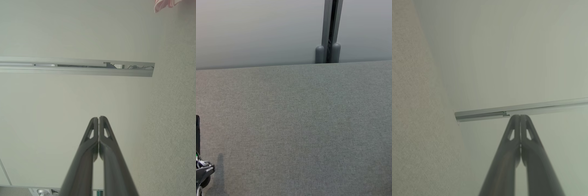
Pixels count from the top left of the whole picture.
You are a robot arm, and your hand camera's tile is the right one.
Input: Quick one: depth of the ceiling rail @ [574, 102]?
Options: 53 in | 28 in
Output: 28 in
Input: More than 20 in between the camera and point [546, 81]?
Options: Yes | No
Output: Yes
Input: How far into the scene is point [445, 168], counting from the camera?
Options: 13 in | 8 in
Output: 13 in
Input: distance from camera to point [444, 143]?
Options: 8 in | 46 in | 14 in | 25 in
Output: 14 in
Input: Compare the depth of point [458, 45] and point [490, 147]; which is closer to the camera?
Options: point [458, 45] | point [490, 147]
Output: point [458, 45]
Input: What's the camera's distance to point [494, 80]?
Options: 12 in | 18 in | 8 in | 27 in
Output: 27 in
